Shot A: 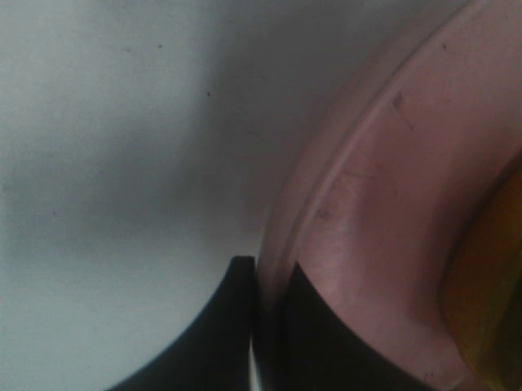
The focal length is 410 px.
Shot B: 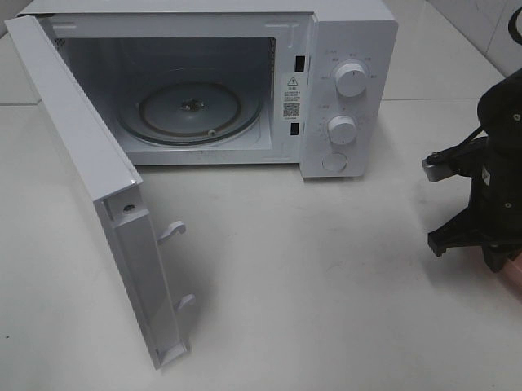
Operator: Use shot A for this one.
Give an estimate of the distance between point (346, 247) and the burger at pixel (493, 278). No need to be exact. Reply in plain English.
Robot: Point (346, 247) and the burger at pixel (493, 278) are 5 centimeters apart.
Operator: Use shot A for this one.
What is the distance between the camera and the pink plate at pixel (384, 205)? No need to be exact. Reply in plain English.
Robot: The distance between the lens and the pink plate at pixel (384, 205) is 12 centimeters.
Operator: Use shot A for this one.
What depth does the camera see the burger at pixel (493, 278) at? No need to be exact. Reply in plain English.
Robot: The burger at pixel (493, 278) appears at a camera distance of 13 centimeters.
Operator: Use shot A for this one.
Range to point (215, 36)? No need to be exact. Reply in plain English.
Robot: Relative to the camera, point (215, 36) sits at a depth of 12 centimeters.
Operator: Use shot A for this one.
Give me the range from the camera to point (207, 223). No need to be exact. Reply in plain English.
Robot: The range from the camera to point (207, 223) is 14 centimeters.
